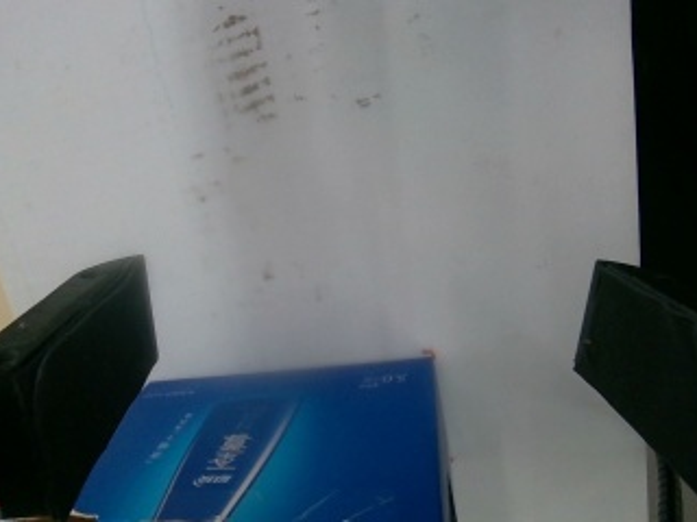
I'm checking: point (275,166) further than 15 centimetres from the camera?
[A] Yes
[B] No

[A]

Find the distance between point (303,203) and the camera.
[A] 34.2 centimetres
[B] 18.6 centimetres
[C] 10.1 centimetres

[A]

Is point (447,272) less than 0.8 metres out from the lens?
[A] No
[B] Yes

[B]

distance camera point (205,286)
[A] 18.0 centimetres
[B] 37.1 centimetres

[B]

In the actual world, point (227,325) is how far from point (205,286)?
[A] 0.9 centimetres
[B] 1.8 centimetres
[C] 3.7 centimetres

[C]

